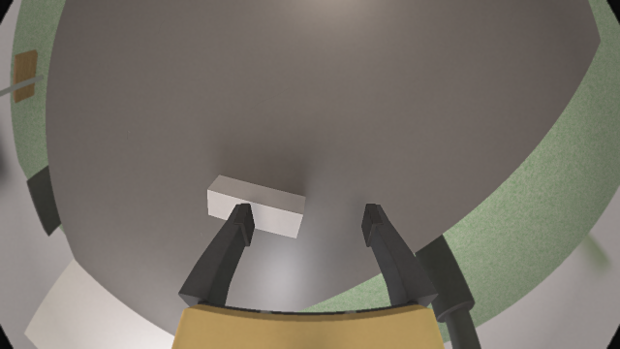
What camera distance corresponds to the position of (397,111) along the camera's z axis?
155mm

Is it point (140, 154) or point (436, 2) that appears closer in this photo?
point (436, 2)

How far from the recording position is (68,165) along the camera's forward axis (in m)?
0.21

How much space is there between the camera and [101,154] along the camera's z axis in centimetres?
19.4

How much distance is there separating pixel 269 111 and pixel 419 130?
125 millimetres

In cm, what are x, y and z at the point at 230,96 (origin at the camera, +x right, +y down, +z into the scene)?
(-6.5, -6.3, 15.8)

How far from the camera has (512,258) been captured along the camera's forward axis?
4.336 ft

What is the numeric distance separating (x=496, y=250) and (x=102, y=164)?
2261 mm

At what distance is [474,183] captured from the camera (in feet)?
0.59

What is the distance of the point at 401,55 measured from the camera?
0.439 feet

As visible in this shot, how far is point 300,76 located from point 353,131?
0.06 meters

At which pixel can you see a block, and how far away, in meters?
(263,202), 0.177 meters

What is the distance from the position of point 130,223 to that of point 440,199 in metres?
0.43

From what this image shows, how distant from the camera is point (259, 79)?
15.0 cm

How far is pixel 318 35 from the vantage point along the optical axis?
0.434 feet

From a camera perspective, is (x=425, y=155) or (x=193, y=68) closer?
(x=193, y=68)

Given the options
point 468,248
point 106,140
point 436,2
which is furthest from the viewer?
point 468,248

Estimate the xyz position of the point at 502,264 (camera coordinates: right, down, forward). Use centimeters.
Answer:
(187.8, 87.5, 135.5)
